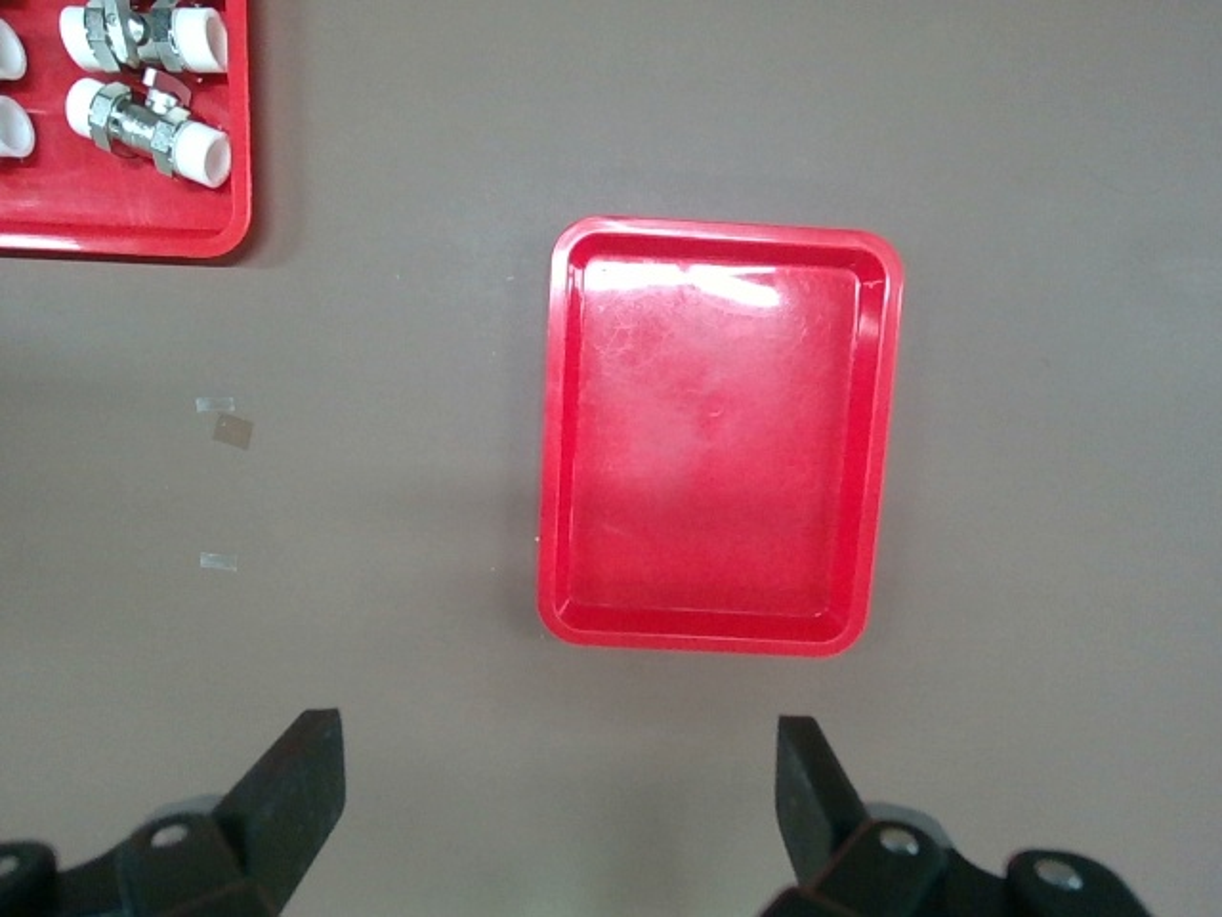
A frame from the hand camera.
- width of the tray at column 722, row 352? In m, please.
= 0.261
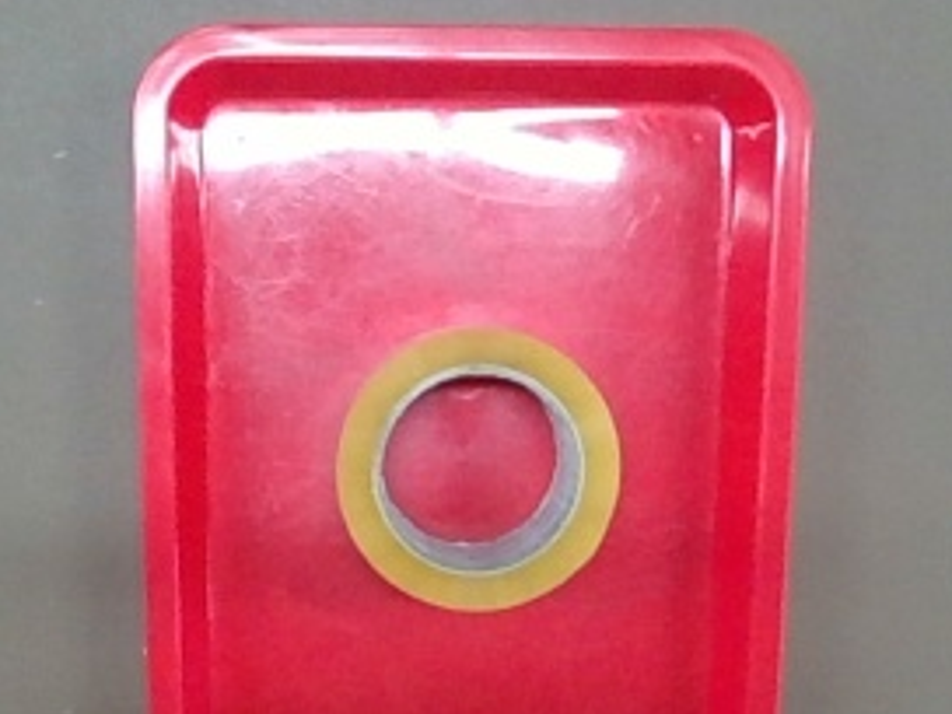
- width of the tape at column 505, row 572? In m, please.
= 0.112
